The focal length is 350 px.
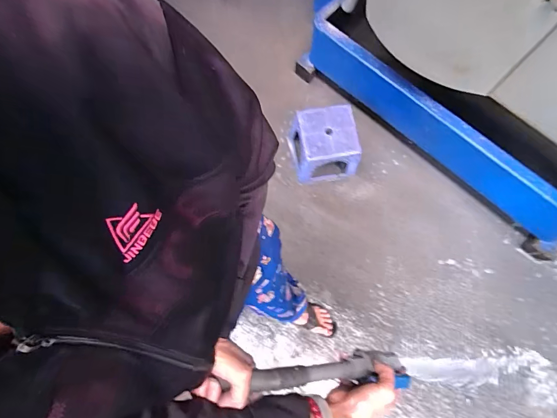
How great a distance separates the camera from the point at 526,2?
797 millimetres

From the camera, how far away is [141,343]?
0.840 ft

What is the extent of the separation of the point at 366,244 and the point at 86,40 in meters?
1.374

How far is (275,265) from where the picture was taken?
633mm

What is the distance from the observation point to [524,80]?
0.959 metres

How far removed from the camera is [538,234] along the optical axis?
4.407ft

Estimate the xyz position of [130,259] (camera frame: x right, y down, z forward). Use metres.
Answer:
(-0.090, 0.031, 0.212)

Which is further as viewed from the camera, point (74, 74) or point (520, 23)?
point (520, 23)

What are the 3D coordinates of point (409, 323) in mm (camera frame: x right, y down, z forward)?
(508, 446, 1347)

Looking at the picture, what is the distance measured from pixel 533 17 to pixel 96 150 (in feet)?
3.397

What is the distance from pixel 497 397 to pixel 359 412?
1.205 m

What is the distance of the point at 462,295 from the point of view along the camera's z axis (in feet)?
4.515

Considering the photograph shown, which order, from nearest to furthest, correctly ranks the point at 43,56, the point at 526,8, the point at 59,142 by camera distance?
the point at 43,56 → the point at 59,142 → the point at 526,8

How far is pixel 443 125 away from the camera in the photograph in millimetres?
1252

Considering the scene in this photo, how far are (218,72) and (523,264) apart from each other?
156.8 cm

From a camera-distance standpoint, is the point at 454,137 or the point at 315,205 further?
the point at 315,205

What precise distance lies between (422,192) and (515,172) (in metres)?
0.364

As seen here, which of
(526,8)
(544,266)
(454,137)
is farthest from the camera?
(544,266)

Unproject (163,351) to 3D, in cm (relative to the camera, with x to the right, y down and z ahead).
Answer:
(-9.1, 11.2, 27.3)

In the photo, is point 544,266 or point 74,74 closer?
point 74,74

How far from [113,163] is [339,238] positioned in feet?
4.286

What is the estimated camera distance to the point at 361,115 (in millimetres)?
1536

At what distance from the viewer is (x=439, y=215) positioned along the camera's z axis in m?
1.477
